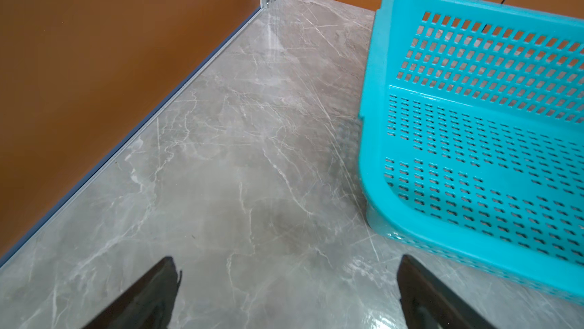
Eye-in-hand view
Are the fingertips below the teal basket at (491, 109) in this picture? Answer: yes
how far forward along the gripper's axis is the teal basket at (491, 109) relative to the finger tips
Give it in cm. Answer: 21.3
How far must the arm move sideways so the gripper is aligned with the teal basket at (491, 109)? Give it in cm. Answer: right by 25.9
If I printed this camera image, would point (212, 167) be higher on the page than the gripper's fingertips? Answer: yes
